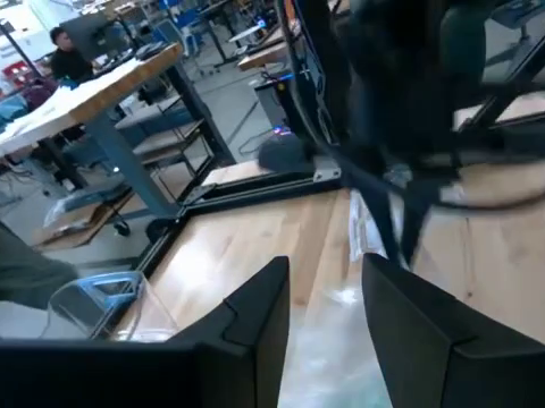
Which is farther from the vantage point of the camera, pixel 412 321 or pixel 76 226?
pixel 76 226

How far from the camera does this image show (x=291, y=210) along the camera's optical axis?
2.033ft

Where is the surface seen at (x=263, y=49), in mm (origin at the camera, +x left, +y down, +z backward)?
(45, -854, -2034)

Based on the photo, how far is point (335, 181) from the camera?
60.0 cm

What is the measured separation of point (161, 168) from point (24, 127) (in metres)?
0.561

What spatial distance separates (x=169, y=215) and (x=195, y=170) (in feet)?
3.597

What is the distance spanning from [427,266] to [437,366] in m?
0.380

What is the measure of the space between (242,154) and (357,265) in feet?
7.969

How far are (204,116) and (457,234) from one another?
162.7cm

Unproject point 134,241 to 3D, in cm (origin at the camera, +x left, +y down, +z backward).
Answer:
(96.7, 26.7, -262.5)

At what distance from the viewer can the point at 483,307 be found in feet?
1.119

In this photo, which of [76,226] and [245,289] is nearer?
[245,289]

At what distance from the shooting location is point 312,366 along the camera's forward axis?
372mm

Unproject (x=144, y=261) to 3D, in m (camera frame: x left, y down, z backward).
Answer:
(0.225, 0.101, -0.658)

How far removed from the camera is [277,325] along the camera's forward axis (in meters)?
0.078

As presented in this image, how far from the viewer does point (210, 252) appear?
2.047 ft

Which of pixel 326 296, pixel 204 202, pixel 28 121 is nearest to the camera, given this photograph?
pixel 326 296

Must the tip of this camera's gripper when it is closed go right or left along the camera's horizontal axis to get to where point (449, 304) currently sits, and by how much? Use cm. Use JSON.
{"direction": "right", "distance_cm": 2.0}

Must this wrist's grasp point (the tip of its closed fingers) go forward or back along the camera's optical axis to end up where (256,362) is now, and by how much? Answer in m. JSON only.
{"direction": "back", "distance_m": 0.051}

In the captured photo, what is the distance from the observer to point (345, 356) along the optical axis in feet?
1.198

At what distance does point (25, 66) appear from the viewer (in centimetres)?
388.9

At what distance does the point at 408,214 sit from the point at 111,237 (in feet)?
9.526

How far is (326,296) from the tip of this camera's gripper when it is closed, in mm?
346

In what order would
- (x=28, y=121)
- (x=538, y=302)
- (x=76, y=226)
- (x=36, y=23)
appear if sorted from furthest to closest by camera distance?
(x=36, y=23)
(x=76, y=226)
(x=28, y=121)
(x=538, y=302)

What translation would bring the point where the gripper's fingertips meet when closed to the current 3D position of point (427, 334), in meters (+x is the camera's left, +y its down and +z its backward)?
(-0.013, 0.003, 0.045)

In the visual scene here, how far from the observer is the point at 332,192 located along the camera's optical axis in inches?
24.07

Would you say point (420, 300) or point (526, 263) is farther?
point (526, 263)
